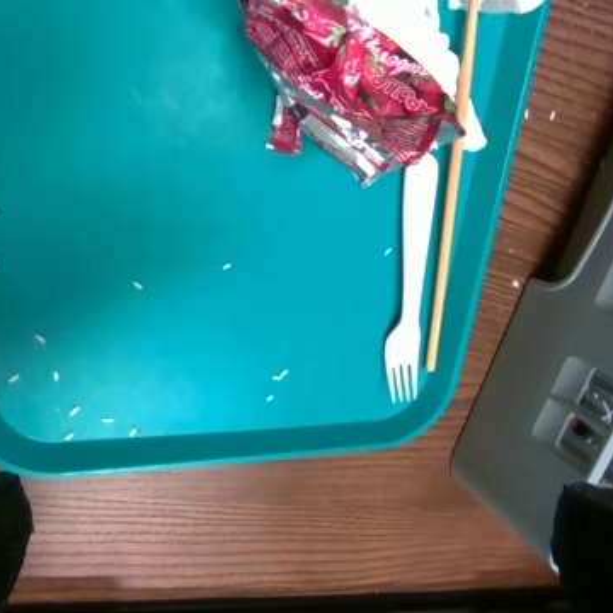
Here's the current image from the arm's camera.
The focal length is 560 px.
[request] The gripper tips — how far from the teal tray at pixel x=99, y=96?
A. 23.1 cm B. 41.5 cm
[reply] A. 23.1 cm
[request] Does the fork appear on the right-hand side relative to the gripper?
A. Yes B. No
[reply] A. Yes
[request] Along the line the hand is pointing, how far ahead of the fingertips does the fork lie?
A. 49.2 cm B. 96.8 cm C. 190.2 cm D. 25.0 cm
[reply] D. 25.0 cm
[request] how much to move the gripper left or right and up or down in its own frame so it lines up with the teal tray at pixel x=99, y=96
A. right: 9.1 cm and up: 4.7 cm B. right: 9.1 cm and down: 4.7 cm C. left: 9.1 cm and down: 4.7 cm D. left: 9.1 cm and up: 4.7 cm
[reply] D. left: 9.1 cm and up: 4.7 cm
